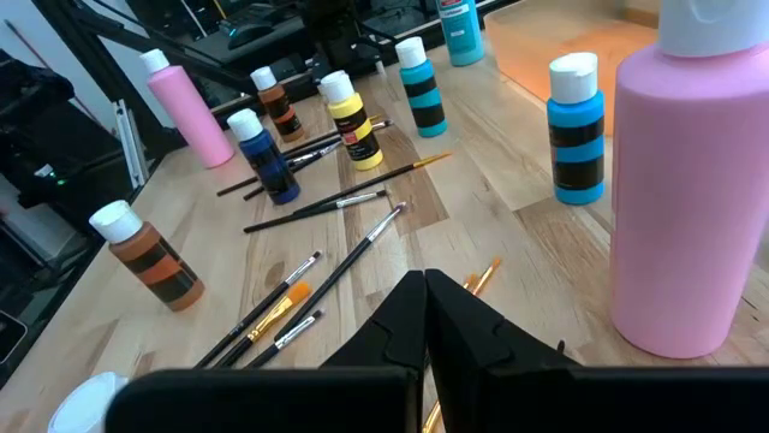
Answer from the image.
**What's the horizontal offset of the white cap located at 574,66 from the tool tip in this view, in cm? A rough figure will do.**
Approximately 10 cm to the right.

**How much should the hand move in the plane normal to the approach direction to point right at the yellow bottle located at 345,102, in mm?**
Move 55 mm to the left and 27 mm up.

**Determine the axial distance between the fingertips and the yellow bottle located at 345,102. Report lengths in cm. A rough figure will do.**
28 cm ahead.

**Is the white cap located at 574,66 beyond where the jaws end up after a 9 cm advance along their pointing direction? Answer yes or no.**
Yes

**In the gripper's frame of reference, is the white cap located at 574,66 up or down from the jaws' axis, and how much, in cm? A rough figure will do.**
The up/down move of the end effector in its own frame that lines it up with the white cap located at 574,66 is 6 cm up.

